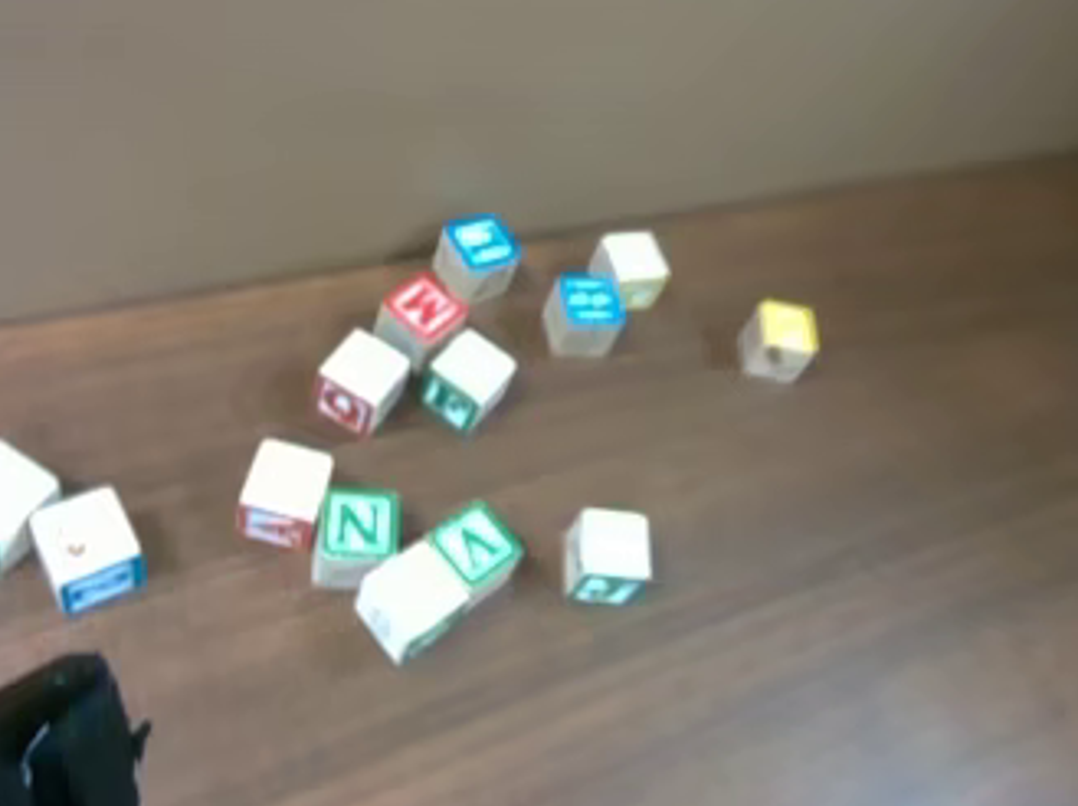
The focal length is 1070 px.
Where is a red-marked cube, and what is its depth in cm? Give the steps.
Location: (424, 312)
Edge pixels: (392, 344), (447, 289)
Apparent size = √((447 − 392)² + (344 − 289)²) = 78 px
Real size ≈ 3.7 cm
Depth = focal length × real size ÷ apparent size = 1070 × 3.7 ÷ 78 = 50.8 cm
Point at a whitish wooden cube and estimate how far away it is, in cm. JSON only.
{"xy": [1, 489], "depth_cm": 38.5}
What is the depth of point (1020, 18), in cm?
65.2
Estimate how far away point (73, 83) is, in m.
0.38
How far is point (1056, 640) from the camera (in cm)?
54.5
